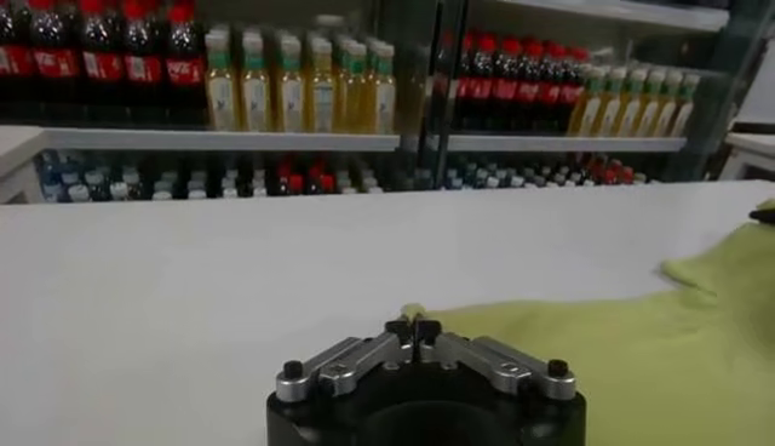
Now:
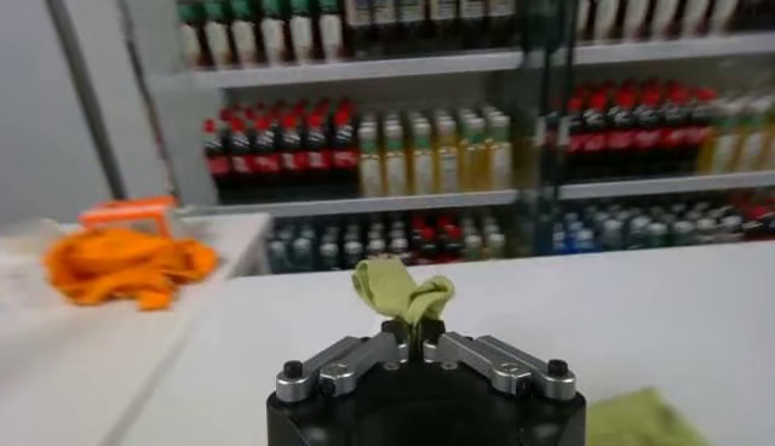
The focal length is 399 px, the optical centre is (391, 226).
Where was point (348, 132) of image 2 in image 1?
[187, 36]
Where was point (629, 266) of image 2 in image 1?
[540, 202]
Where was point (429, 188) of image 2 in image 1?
[298, 125]
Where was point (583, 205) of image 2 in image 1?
[463, 162]
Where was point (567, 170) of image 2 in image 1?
[454, 117]
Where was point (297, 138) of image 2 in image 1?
[108, 34]
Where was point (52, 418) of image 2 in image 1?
out of view
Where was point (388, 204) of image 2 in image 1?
[246, 141]
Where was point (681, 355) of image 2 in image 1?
[624, 296]
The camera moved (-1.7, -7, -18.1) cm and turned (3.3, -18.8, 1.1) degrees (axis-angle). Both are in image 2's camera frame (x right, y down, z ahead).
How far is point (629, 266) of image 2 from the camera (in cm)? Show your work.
Match in image 1: (540, 202)
Lens distortion: small
Without the rotation = (540, 202) rotated by (-3.3, 18.8, -1.1) degrees = (716, 218)
Shift in x = 716 - 629 = 87 px
Pixels from centre = 716 - 391 = 325 px
Depth = (focal length * move right - pixels from centre * move ahead) / shift = (399 * (-1.7) - 325 * (-18.1)) / 87 = (-678.3 - (-5882.5)) / 87 = 5204.2 / 87 = 59.8 cm
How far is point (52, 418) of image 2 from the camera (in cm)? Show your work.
Match in image 1: out of view, so can't triangulate
Depth: about 41.6 cm
